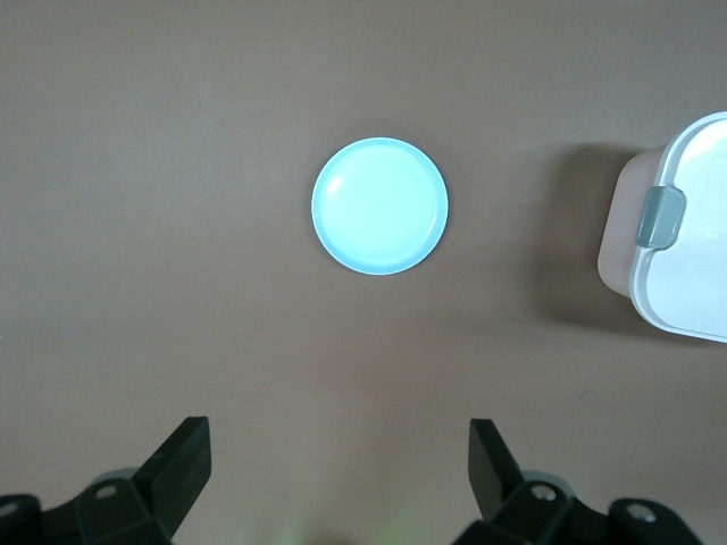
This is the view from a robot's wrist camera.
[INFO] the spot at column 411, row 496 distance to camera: 0.690m
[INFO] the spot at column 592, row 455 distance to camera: 0.673m
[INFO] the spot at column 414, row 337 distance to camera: 0.648m
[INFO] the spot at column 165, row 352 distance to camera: 0.658m
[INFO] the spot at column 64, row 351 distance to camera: 0.660m
